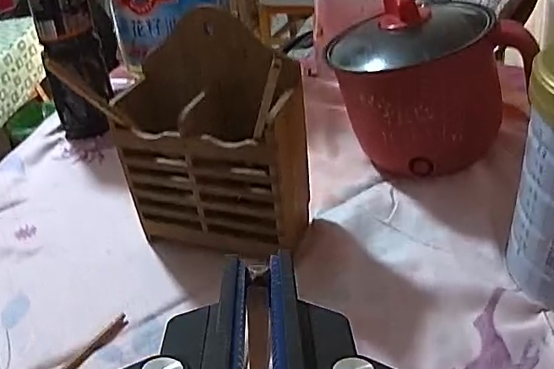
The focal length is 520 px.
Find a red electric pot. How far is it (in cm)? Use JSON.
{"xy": [415, 71], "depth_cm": 41.3}
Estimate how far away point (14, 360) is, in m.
0.350
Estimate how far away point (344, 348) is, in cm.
9.1
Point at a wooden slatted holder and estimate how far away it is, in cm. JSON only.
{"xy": [209, 132], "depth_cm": 40.6}
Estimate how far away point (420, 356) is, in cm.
32.4
